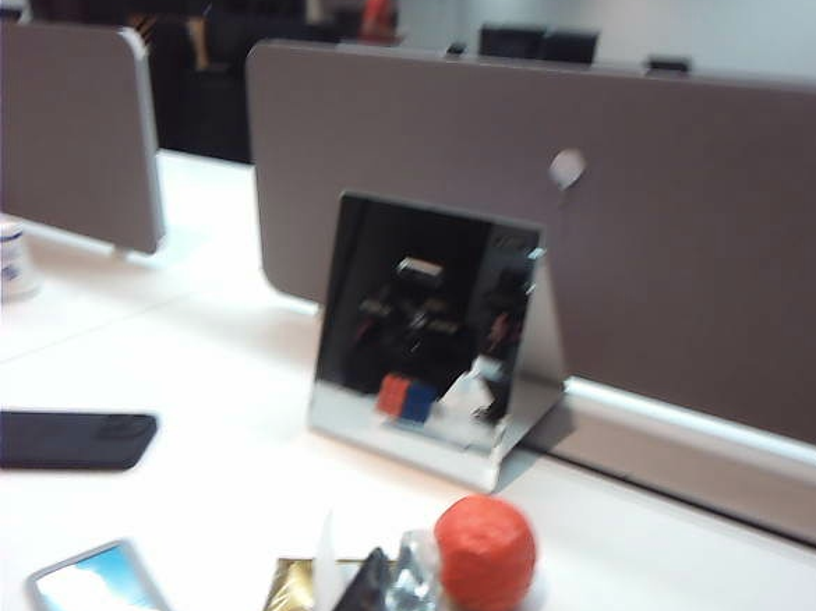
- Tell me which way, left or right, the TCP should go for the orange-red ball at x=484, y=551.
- Right.
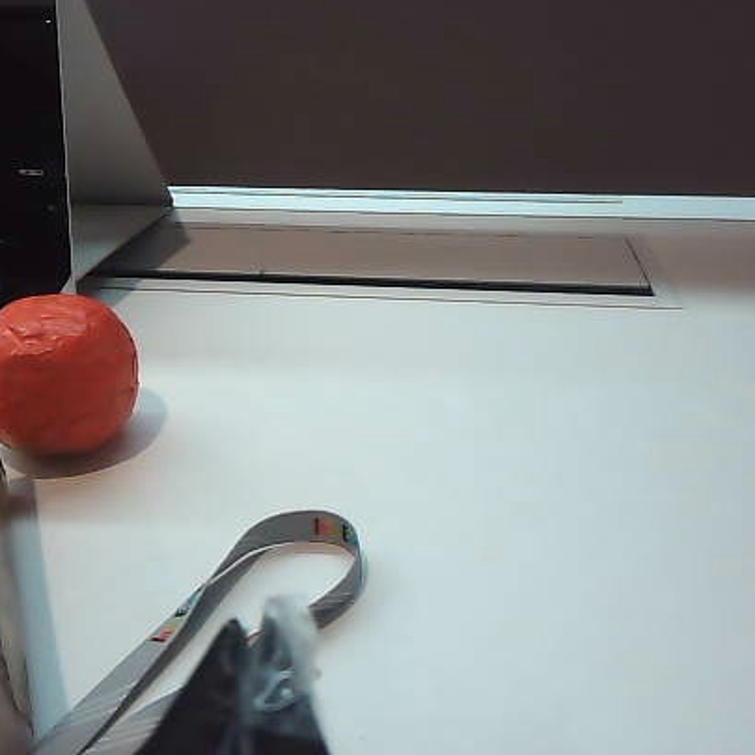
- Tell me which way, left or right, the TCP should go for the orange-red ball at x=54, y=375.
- Left.
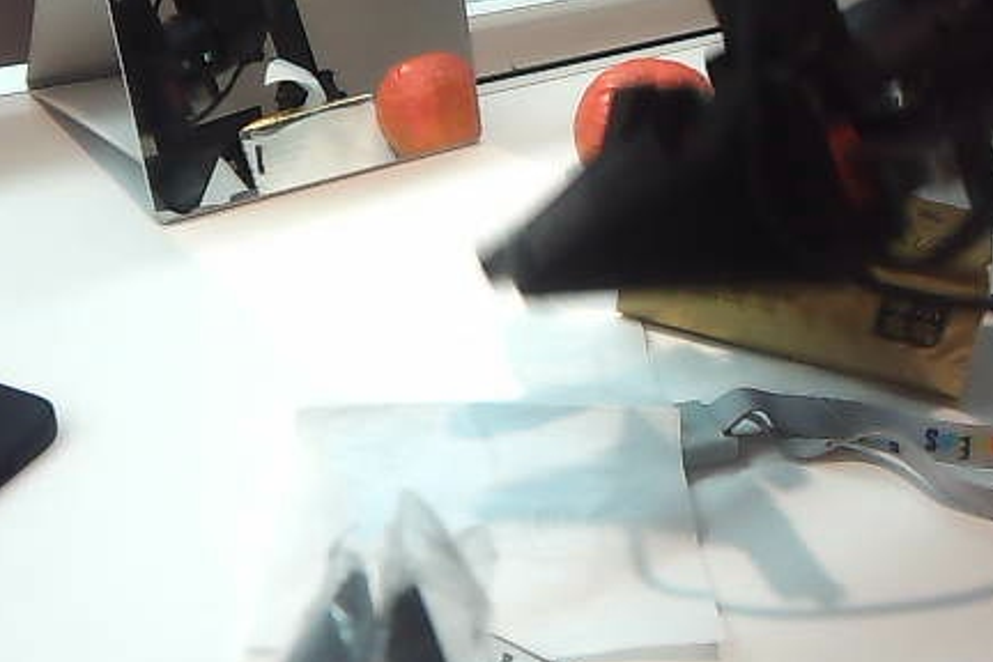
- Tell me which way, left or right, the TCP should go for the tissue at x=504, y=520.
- Right.
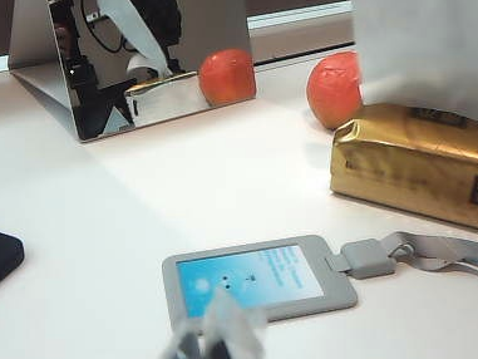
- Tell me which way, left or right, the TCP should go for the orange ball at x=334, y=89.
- Right.
